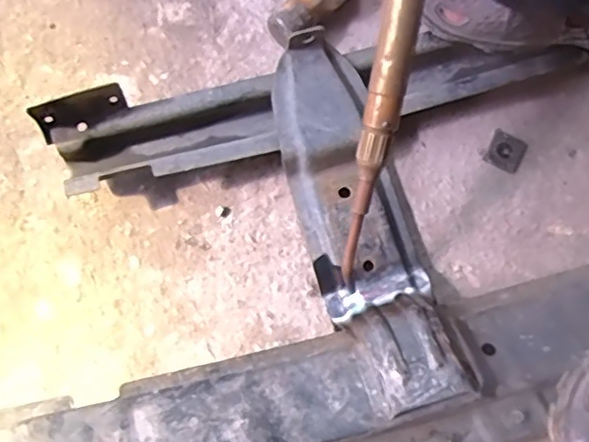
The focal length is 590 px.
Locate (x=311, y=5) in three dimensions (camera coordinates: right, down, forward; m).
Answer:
(0.016, -0.203, 0.555)

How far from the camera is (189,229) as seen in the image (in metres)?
0.55

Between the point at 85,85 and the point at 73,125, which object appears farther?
the point at 85,85

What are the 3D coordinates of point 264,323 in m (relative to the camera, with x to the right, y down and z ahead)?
(-0.027, 0.094, 0.538)

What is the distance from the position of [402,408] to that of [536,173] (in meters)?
0.27

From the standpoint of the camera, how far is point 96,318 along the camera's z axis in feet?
1.76

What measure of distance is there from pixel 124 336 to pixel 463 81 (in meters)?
0.39

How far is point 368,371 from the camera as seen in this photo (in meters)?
0.45

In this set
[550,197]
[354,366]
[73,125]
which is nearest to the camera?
[354,366]

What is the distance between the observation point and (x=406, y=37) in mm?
404

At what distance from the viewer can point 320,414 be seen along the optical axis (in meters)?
0.43

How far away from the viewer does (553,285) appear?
499mm

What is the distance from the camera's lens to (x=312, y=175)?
535 millimetres

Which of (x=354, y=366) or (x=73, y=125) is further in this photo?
(x=73, y=125)

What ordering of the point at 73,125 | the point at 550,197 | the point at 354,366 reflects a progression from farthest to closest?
the point at 550,197, the point at 73,125, the point at 354,366

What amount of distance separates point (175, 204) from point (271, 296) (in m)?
0.12

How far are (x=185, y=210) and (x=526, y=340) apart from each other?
0.32 meters

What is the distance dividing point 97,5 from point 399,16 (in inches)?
13.33

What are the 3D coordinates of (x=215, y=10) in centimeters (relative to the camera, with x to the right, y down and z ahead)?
(-7.9, -21.1, 59.0)

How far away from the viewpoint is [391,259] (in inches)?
20.73

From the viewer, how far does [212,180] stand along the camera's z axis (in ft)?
1.83

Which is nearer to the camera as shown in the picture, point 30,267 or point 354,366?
point 354,366

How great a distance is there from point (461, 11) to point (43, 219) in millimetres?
426
